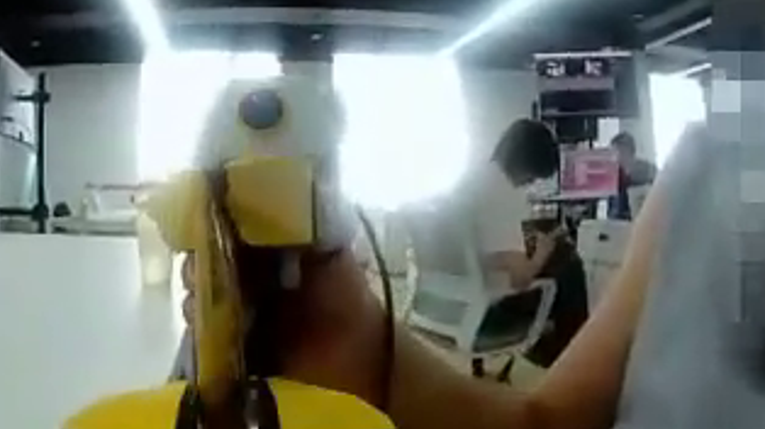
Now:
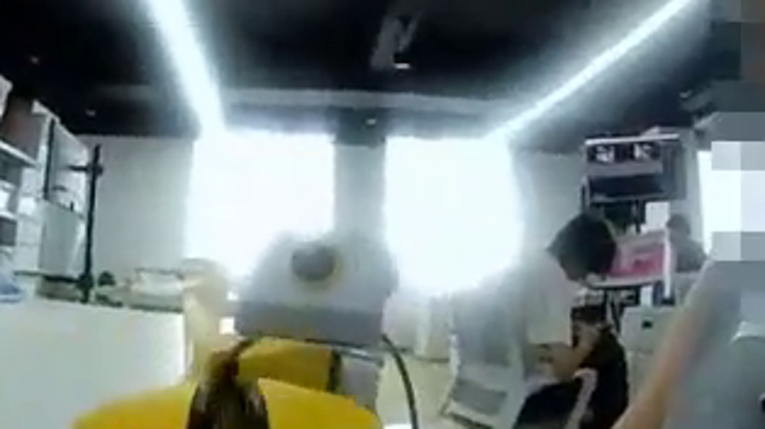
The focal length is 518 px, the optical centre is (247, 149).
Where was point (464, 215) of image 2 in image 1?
[414, 129]
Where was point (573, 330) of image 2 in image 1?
[528, 239]
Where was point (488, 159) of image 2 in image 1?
[437, 73]
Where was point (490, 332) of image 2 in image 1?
[446, 244]
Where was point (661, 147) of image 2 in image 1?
[612, 64]
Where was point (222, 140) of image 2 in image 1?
[169, 61]
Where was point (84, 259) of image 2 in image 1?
[37, 190]
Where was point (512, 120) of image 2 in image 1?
[462, 35]
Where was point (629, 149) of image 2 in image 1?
[580, 65]
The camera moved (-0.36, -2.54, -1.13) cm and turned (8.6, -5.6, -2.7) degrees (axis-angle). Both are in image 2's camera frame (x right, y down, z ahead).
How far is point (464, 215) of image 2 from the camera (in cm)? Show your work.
Match in image 1: (414, 129)
Lens distortion: too large to triangulate
Estimated depth ~ 502.2 cm
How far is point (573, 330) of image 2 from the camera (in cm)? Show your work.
Match in image 1: (528, 239)
Lens distortion: too large to triangulate
Estimated depth ~ 146.2 cm
